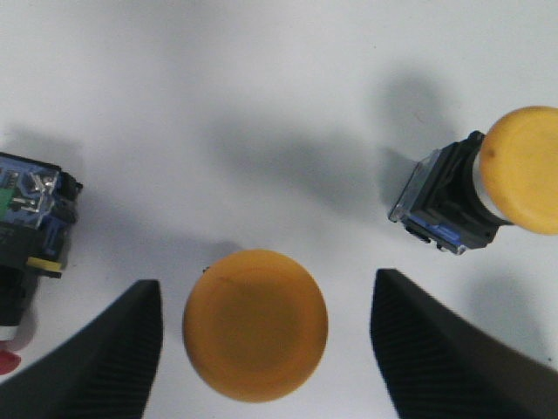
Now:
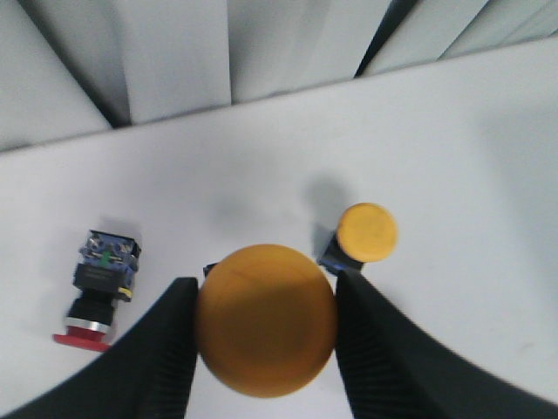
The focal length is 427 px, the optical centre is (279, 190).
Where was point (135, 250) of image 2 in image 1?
[66, 185]
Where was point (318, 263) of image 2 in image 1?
[394, 220]
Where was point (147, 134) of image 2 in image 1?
out of view
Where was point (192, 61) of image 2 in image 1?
out of view
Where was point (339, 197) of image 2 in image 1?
[433, 106]
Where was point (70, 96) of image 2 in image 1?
out of view
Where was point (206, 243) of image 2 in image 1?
[198, 179]
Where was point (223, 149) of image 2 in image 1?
[230, 13]
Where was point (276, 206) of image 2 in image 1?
[322, 118]
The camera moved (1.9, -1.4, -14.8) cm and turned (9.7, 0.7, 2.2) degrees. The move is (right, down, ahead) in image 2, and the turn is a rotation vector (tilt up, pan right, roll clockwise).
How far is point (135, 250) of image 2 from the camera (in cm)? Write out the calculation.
In image 1: (66, 185)
Lens distortion: small
Without the rotation = (66, 185) rotated by (-9.7, -0.7, -2.2) degrees = (58, 267)
Parallax in x = 58 − 135 = -77 px
Pixels from centre = 58 − 279 = -221 px
Depth = (focal length × move right − pixels from centre × move ahead) / parallax = (427 × 1.9 − (-221) × (-14.8)) / (-77) = (811.3 − 3270.8) / (-77) = -2459.5 / (-77) = 31.9 cm
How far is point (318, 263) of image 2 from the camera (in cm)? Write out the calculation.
In image 1: (394, 220)
Lens distortion: small
Without the rotation = (394, 220) rotated by (-9.7, -0.7, -2.2) degrees = (394, 289)
Parallax in x = 394 − 318 = 76 px
Pixels from centre = 394 − 279 = 115 px
Depth = (focal length × move right − pixels from centre × move ahead) / parallax = (427 × 1.9 − 115 × (-14.8)) / 76 = (811.3 − (-1702)) / 76 = 2513.3 / 76 = 33.1 cm
